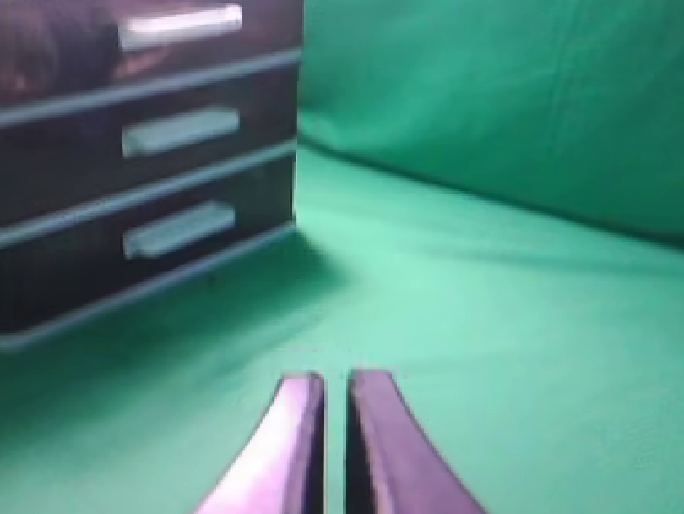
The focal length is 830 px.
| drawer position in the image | 122,21 |
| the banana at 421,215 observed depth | Banana not found. |
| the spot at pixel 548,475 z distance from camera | 0.556 metres. |
